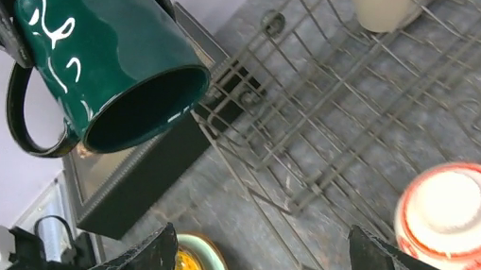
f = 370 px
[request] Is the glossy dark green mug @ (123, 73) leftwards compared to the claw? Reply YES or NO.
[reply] YES.
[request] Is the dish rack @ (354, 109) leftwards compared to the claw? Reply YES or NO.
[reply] NO.
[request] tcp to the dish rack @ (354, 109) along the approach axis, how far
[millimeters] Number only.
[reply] 277
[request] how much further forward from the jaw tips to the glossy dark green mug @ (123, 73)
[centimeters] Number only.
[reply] 8.5
